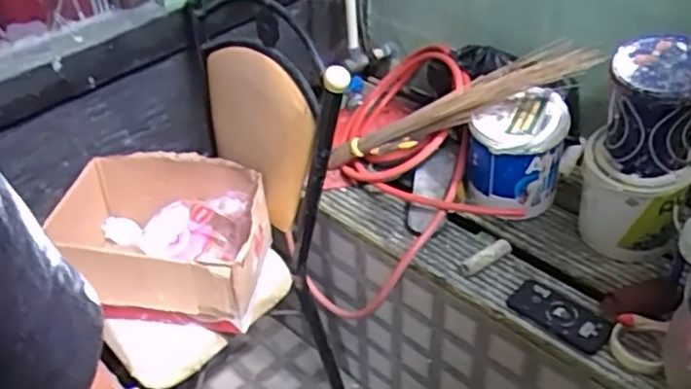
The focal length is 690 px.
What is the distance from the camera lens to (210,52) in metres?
1.271

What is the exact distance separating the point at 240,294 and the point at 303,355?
2.091ft

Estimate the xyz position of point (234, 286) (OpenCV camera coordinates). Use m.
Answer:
(-0.182, 0.150, 1.126)

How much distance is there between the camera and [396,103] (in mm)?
1656

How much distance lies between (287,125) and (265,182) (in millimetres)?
140

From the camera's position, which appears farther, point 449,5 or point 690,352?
point 449,5

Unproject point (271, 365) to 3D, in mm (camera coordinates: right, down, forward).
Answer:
(-189, 434, 1753)

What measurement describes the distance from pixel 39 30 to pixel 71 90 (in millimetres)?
108

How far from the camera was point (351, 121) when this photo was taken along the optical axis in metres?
1.622

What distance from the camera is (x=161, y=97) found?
1.339 m

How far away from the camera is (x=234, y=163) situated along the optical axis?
1270mm

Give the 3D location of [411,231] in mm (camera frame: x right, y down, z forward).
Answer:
(127, 73, 1337)

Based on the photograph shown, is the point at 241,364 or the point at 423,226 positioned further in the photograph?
the point at 241,364

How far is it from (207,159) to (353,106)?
0.480 meters

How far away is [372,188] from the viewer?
1.399m

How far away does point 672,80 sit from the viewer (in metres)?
1.033

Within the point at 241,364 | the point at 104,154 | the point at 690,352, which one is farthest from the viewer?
the point at 241,364

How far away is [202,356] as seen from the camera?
122.4 cm

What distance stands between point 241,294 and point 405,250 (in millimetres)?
326

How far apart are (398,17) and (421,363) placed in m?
0.773

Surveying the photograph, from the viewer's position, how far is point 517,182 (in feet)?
4.292

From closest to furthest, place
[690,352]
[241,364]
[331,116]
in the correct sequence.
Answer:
[690,352], [331,116], [241,364]

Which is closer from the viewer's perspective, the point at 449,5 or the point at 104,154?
the point at 104,154
